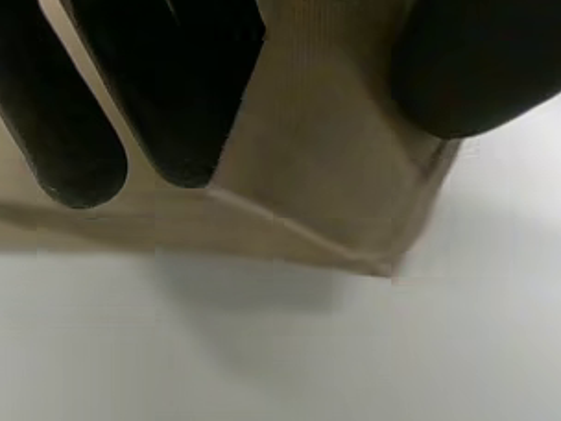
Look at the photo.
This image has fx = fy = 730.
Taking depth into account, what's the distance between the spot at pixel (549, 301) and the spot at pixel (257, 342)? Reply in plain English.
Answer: My estimate is 3.9 inches.
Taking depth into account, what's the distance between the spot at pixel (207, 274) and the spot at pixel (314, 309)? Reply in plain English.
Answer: My estimate is 1.7 inches.
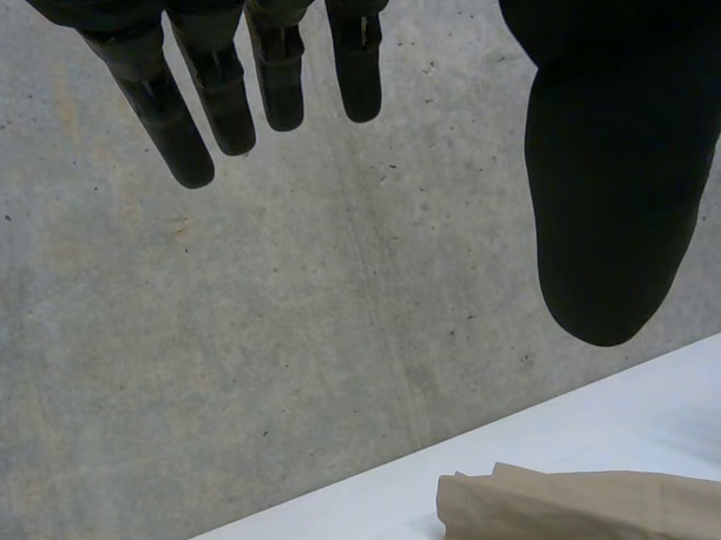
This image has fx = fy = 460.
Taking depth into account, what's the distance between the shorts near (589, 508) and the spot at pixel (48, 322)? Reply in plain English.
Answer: My estimate is 25.2 inches.
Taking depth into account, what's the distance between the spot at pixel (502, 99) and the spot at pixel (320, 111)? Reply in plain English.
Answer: My estimate is 12.0 inches.
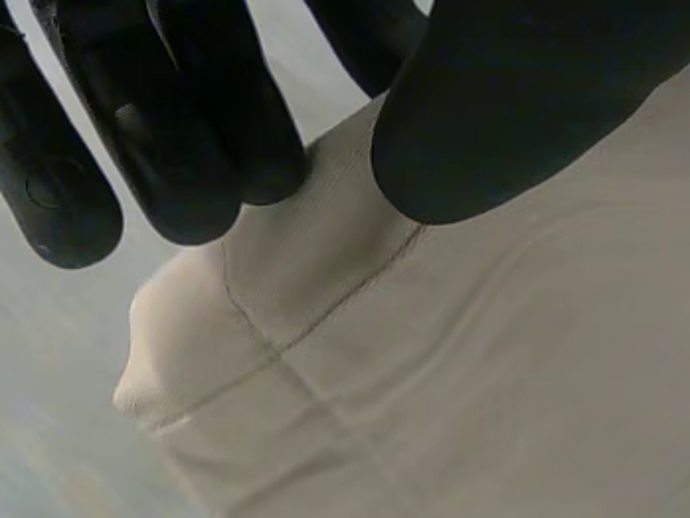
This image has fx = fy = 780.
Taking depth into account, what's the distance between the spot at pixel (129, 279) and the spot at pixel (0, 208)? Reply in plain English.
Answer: My estimate is 4.7 inches.
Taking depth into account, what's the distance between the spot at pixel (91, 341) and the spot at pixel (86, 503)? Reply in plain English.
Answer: My estimate is 4.5 inches.
